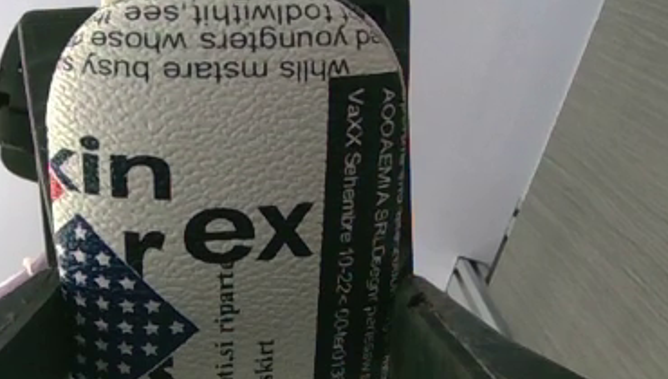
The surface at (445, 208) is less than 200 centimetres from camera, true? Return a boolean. True
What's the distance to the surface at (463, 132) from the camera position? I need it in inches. 30.4 inches.
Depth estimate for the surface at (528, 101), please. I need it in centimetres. 76.4 centimetres.
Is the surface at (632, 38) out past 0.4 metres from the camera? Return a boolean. True
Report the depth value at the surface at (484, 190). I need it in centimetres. 79.6 centimetres.
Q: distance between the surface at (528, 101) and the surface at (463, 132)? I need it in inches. 2.6 inches.
